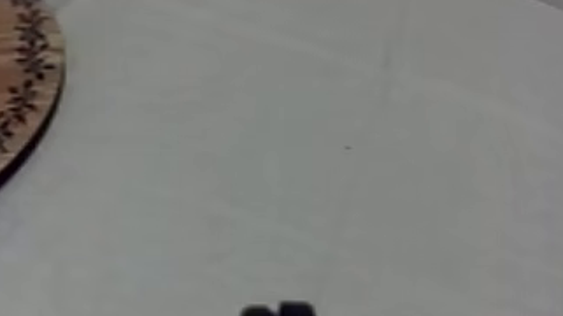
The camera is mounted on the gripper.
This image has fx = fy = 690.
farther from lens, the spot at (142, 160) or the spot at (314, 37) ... The spot at (314, 37)
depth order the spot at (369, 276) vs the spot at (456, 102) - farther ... The spot at (456, 102)
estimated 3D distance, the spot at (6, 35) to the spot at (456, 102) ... 30.2 centimeters
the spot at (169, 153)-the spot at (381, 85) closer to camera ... The spot at (169, 153)
